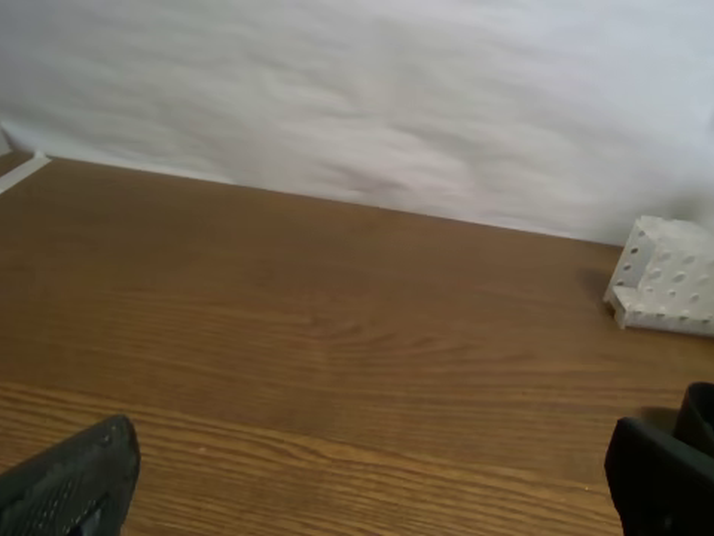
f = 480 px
[request] What is the Euclidean distance between the spot at <702, 197> and the white backdrop @ <351, 104>?
[reply] about 43.7 cm
[request] I want to know how far the white backdrop @ <351, 104> is from the camera.
[reply] about 58.0 cm
[request] quick q: the spot at <702, 197> farther from cam than the spot at <76, 146>? Return a boolean.
[reply] false
[request] Camera distance of the spot at <14, 282>?
[reply] about 41.9 cm
[request] Could you estimate how far the spot at <693, 319> is from the camera?
[reply] about 43.9 cm
[request] The spot at <362, 274> and the spot at <693, 319>: distance?
[reply] about 31.5 cm
[request] Which is closest to the camera between the spot at <168, 328> and the spot at <607, 143>?
[reply] the spot at <168, 328>
